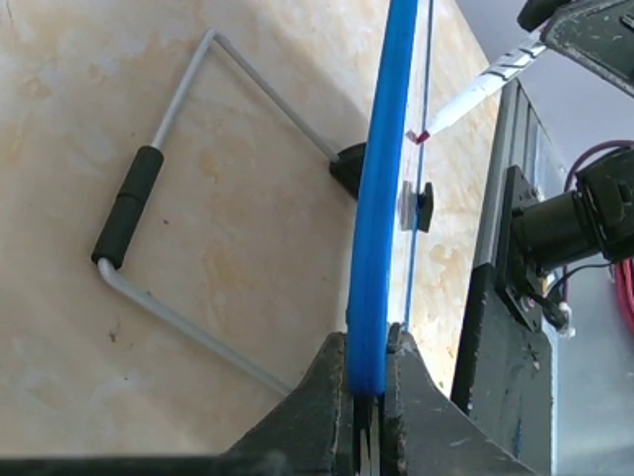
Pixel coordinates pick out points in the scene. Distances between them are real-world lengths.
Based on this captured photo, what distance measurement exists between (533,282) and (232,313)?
36.9 centimetres

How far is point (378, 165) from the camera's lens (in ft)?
0.340

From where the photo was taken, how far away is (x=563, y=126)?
0.855 metres

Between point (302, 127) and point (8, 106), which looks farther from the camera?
point (302, 127)

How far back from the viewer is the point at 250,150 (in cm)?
31.4

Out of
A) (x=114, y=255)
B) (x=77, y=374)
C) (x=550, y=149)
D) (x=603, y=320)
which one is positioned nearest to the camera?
(x=77, y=374)

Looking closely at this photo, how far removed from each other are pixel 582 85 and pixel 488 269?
17.32 inches

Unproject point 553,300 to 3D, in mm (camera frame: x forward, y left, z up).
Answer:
(577, -220, -58)

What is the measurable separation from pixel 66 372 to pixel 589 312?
65.7 cm

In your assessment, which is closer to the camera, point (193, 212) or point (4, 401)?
point (4, 401)

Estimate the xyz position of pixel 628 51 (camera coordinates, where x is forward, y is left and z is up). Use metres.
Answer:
(0.266, -0.134, 0.080)

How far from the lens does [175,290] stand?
9.68 inches

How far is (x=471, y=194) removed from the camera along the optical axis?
1.791 ft

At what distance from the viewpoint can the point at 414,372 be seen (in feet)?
0.368

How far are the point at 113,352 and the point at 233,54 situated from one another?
17.6 cm

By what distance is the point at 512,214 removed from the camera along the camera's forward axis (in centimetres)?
57.4

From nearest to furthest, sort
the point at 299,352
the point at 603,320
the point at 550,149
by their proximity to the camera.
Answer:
the point at 299,352, the point at 603,320, the point at 550,149

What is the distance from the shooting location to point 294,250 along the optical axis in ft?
1.034

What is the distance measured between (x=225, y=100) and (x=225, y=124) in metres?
0.015

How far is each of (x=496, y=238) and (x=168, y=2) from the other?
33.3cm

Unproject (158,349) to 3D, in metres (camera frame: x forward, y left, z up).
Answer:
(0.230, 0.056, -0.040)

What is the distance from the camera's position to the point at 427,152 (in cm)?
49.7

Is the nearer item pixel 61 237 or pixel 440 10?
pixel 61 237
